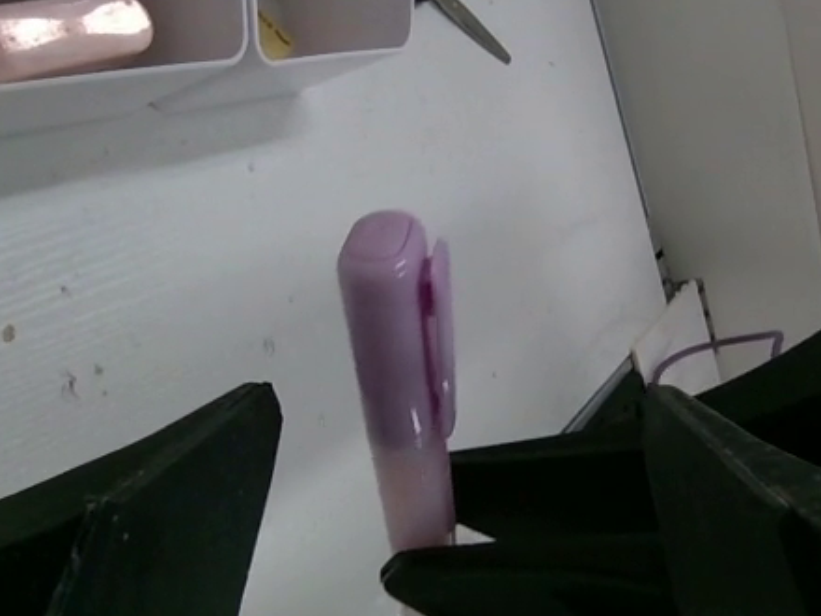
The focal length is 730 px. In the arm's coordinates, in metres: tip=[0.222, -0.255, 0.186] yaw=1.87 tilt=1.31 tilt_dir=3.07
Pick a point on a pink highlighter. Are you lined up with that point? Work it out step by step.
Pink highlighter: pixel (396, 364)
Spot straight below the gripper: (56, 437)
Gap right in the picture ≈ -0.023 m (measured parallel to the ground, though from here the point appears right of the landing spot)
Gap up in the picture ≈ 0.004 m
Picture right, in the arm's axes = (cos(yaw), sin(yaw)) = (cos(1.87), sin(1.87)) = (-0.295, 0.956)
Picture up, in the arm's axes = (-sin(yaw), cos(yaw)) = (-0.956, -0.295)
Move = gap right × picture right + gap up × picture up = -0.023 × (-0.295, 0.956) + 0.004 × (-0.956, -0.295) = (0.003, -0.023) m
Target = tip + move = (0.222, -0.255) + (0.003, -0.023) = (0.225, -0.278) m
Length of the move = √(0.003² + (-0.023)²) = 0.023 m
Lined up (within 0.02 m)? 0.023 ≥ 0.02, so no
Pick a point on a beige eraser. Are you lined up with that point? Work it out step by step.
Beige eraser: pixel (53, 32)
Spot straight below the gripper: (56, 437)
Gap right in the picture ≈ -0.036 m
Gap up in the picture ≈ 0.122 m
Picture right, in the arm's axes = (cos(yaw), sin(yaw)) = (cos(1.87), sin(1.87)) = (-0.295, 0.956)
Picture up, in the arm's axes = (-sin(yaw), cos(yaw)) = (-0.956, -0.295)
Move = gap right × picture right + gap up × picture up = -0.036 × (-0.295, 0.956) + 0.122 × (-0.956, -0.295) = (-0.106, -0.070) m
Target = tip + move = (0.222, -0.255) + (-0.106, -0.070) = (0.116, -0.325) m
Length of the move = √((-0.106)² + (-0.070)²) = 0.127 m
Lined up (within 0.02 m)? 0.127 ≥ 0.02, so no
